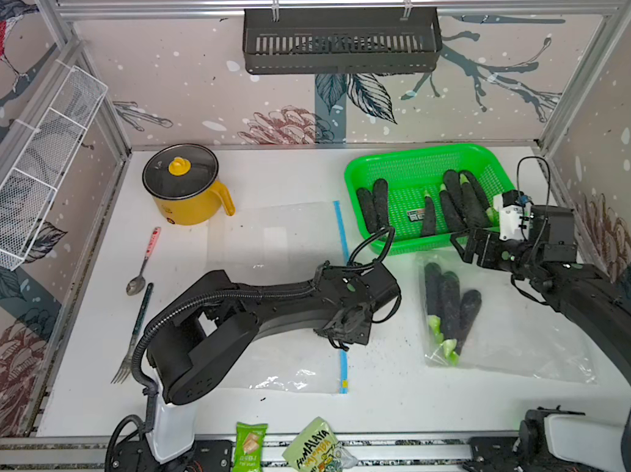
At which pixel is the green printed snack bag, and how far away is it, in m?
(315, 450), 0.752 m
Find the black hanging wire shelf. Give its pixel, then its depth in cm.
(309, 42), 108.3 cm
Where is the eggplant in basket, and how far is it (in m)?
(477, 209), 1.027 m
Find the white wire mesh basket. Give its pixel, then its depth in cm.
(16, 207), 82.8 cm
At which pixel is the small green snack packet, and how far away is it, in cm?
(248, 464), 73.5 cm
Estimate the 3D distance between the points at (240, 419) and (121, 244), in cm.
49.1
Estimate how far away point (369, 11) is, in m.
0.929
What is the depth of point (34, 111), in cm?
82.3
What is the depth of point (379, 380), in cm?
83.9
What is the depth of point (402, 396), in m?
0.823
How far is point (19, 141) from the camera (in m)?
0.772
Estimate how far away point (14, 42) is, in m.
0.849
